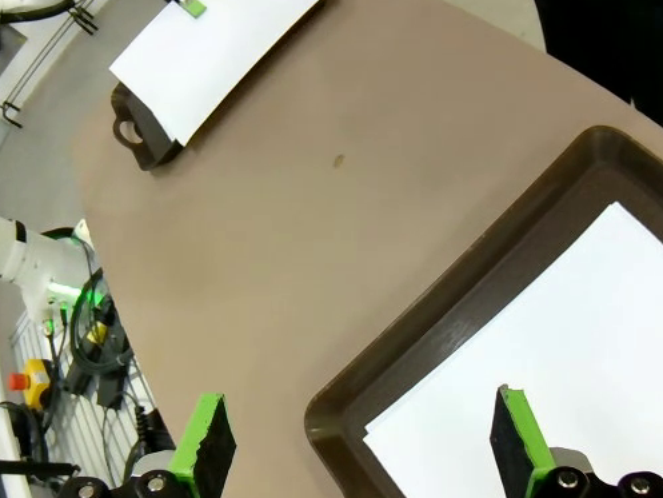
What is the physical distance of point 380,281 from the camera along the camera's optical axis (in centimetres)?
45.5

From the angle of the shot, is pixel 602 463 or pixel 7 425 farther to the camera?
pixel 7 425

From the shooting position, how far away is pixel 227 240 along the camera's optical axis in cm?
56.9

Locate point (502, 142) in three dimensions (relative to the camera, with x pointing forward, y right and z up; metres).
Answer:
(0.440, 0.165, 0.104)

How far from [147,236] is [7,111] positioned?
4556 millimetres

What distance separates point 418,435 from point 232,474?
0.212 meters

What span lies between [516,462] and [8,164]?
4616 mm

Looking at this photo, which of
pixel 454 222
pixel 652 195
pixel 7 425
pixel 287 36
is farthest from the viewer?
pixel 7 425

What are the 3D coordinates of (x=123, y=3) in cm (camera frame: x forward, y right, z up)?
(346.9, -179.4, 208.2)

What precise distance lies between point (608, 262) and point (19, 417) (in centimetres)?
112.7

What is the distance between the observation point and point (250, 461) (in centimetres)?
45.9

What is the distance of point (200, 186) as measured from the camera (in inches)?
24.74

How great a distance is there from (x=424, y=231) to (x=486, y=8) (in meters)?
1.503

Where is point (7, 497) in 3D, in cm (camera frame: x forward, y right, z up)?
(78.1, -72.0, -53.4)

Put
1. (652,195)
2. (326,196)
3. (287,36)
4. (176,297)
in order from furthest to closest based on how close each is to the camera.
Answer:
(287,36) > (176,297) > (326,196) > (652,195)

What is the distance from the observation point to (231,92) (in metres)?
0.671

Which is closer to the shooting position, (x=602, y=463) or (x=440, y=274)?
(x=602, y=463)

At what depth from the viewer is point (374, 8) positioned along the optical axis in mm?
591

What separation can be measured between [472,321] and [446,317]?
0.024 meters

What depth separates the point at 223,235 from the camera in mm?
576

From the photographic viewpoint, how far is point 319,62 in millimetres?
602

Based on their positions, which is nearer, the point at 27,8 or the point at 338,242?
the point at 338,242

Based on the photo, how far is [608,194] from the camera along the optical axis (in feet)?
1.206
